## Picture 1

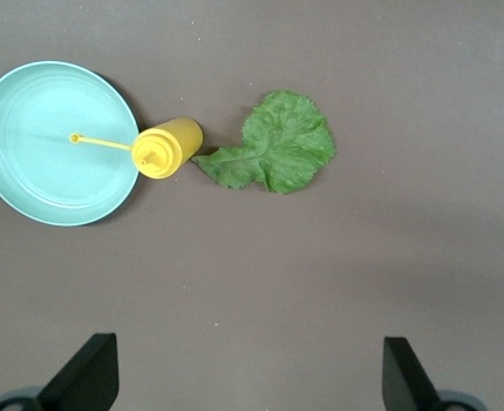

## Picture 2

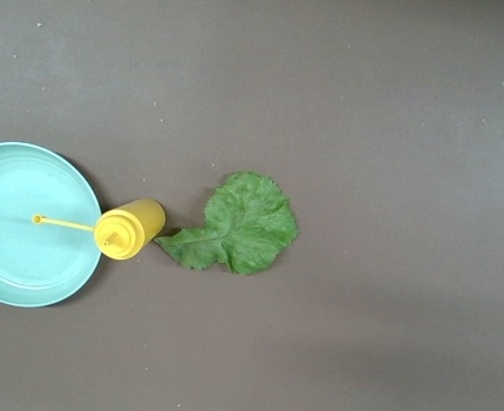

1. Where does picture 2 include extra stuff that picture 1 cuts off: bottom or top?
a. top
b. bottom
a.
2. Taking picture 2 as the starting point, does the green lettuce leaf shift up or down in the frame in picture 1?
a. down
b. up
b.
